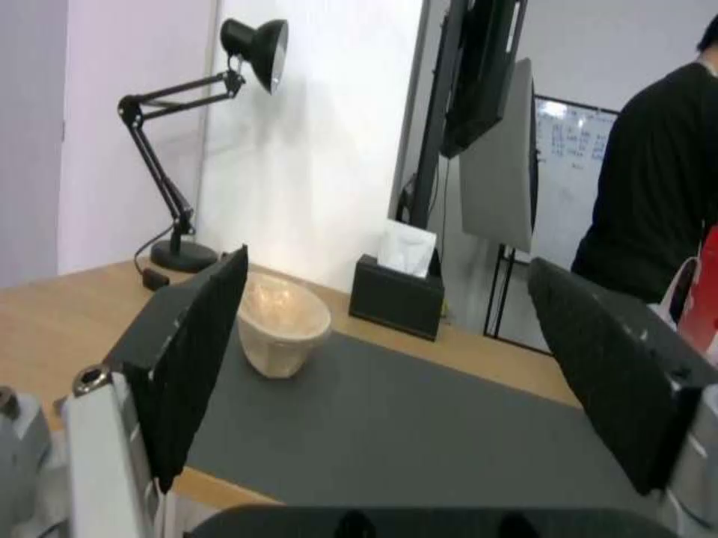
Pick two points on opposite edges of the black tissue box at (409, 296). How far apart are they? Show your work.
Actual span ≈ 19.3 cm
Endpoints: (352, 287), (442, 302)
Apparent span = √((442 − 352)² + (302 − 287)²) = 91 px
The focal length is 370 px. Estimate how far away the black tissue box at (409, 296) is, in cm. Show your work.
Depth = focal length × actual span / apparent span = 370 × 19.3 / 91 = 78.5 cm
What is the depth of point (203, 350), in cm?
9.9
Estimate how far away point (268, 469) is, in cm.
35.6
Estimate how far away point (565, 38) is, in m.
2.51
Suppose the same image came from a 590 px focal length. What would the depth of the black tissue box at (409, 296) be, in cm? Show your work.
Depth = focal length × actual span / apparent span = 590 × 19.3 / 91 = 125.1 cm
